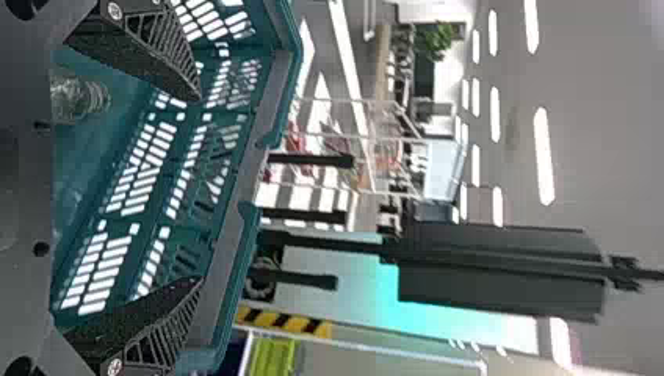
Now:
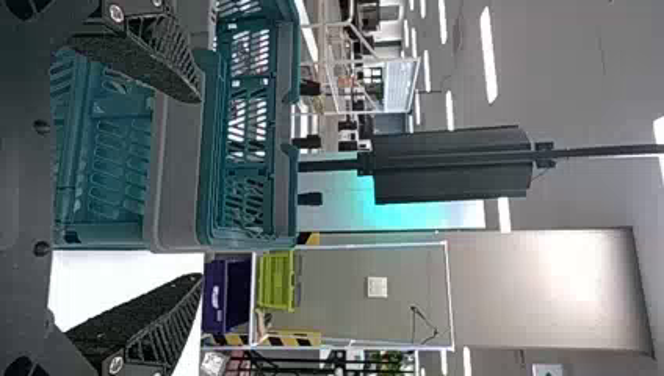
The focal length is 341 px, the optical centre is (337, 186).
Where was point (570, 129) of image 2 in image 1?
[649, 246]
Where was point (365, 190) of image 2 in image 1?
[388, 281]
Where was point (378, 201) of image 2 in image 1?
[402, 297]
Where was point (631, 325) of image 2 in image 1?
out of view
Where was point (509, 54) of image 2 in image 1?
[568, 156]
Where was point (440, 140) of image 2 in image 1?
[485, 235]
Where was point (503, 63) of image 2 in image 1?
[560, 165]
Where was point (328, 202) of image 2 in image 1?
[343, 289]
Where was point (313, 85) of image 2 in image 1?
[348, 157]
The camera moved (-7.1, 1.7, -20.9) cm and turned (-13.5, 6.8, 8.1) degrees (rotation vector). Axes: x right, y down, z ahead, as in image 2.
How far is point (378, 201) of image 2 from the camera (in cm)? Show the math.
In image 1: (402, 297)
Lens distortion: small
Without the rotation = (402, 297) rotated by (13.5, -6.8, -8.1) degrees = (367, 205)
Disparity in x = 367 - 378 = -11 px
Pixels from centre = 367 - 337 = 30 px
Depth = (focal length × move right - pixels from centre × move ahead) / disparity = (341 × (-7.1) - 30 × (-20.9)) / (-11) = (-2421.1 - (-627)) / (-11) = -1794.1 / (-11) = 163.1 cm
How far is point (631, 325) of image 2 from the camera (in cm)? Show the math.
In image 1: out of view, so can't triangulate
Depth by eye ≈ 194.8 cm
